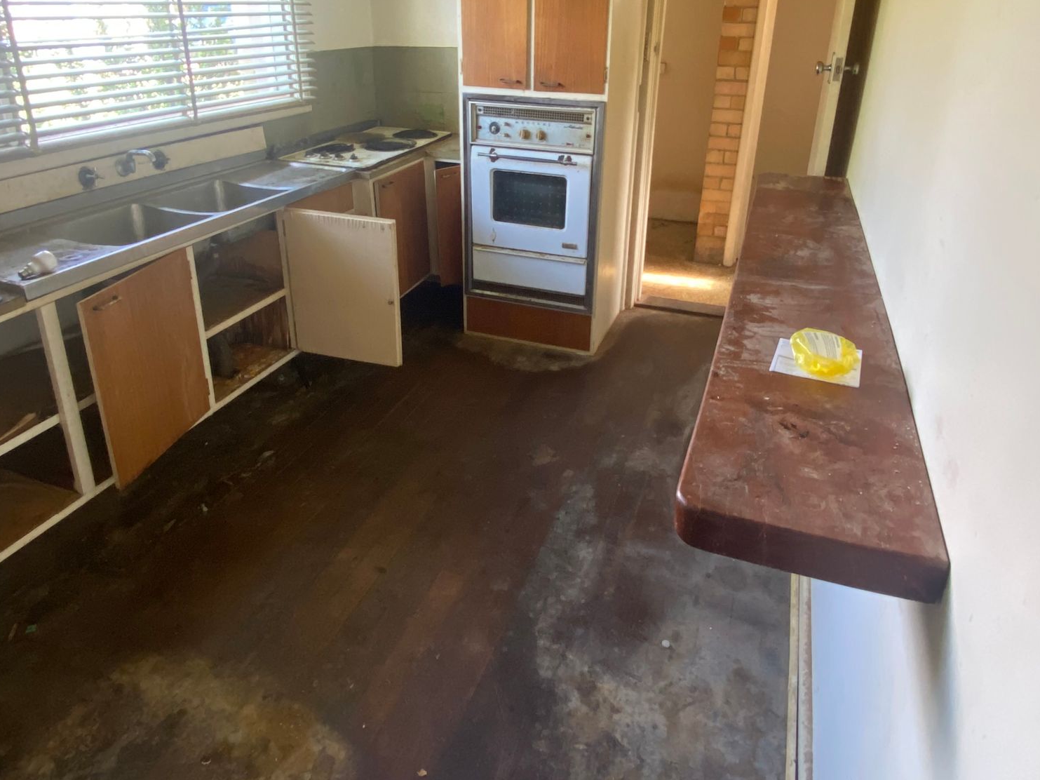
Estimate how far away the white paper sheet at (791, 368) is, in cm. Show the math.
Opposite edges: (772, 355), (860, 370)
Physical span ≈ 16.2 cm
Span in pixels = sqrt((860 - 772)^2 + (370 - 355)^2) = 89 px
Focal length ≈ 710 px
Depth = focal length * physical span / span in pixels = 710 * 16.2 / 89 = 129.2 cm
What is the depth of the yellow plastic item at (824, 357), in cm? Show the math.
Opposite edges: (792, 353), (859, 353)
Physical span ≈ 12.4 cm
Span in pixels = 859 - 792 = 67 px
Depth = focal length * physical span / span in pixels = 710 * 12.4 / 67 = 131.4 cm
